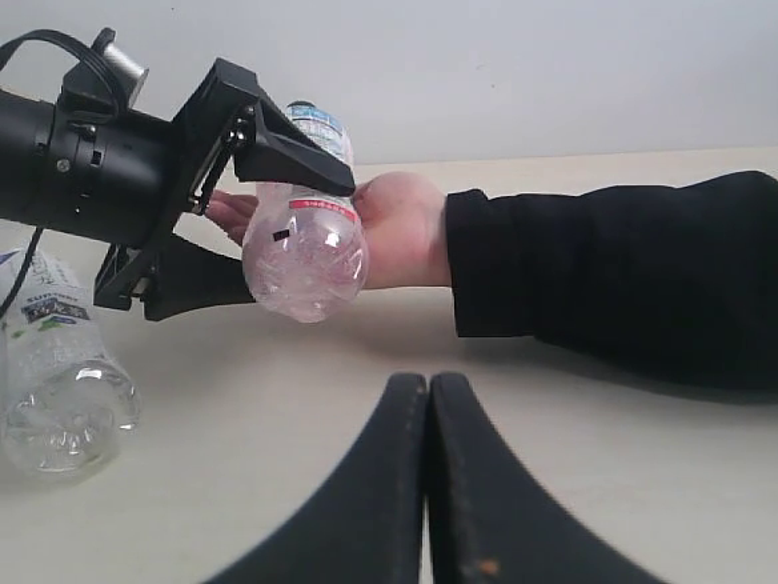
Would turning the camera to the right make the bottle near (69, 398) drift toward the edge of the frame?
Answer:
yes
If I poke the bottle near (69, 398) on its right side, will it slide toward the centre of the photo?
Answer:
no
